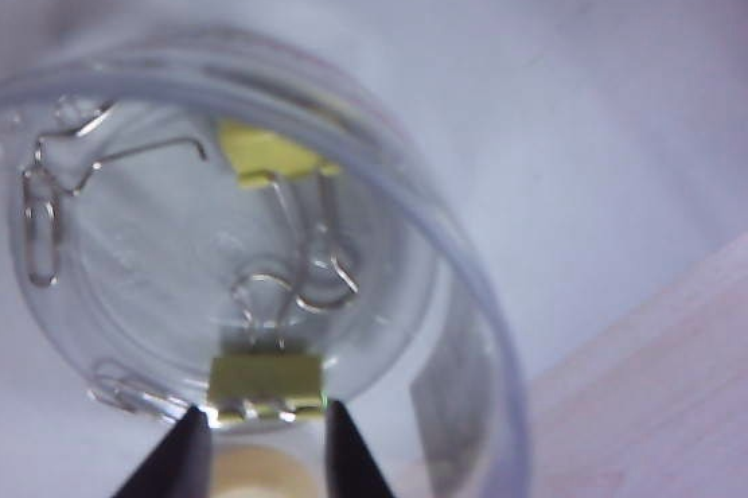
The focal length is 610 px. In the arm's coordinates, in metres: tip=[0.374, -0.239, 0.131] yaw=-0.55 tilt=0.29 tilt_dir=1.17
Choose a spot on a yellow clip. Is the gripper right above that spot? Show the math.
Yellow clip: pixel (267, 386)
Spot straight below the gripper: (299, 293)
Offset right in the image ≈ -0.006 m
Offset up in the image ≈ -0.020 m
Image right, in the arm's axes = (cos(yaw), sin(yaw)) = (cos(-0.55), sin(-0.55)) = (0.853, -0.523)
Image up, in the arm's axes = (-sin(yaw), cos(yaw)) = (0.523, 0.853)
Move = offset right * image right + offset up * image up = -0.006 * (0.853, -0.523) + (-0.020) * (0.523, 0.853) = (-0.016, -0.014) m
New position = tip + move = (0.374, -0.239) + (-0.016, -0.014) = (0.358, -0.253) m
Length of the move = sqrt((-0.016)^2 + (-0.014)^2) = 0.021 m
Lined up (within 0.02 m)? 0.021 >= 0.02, so no
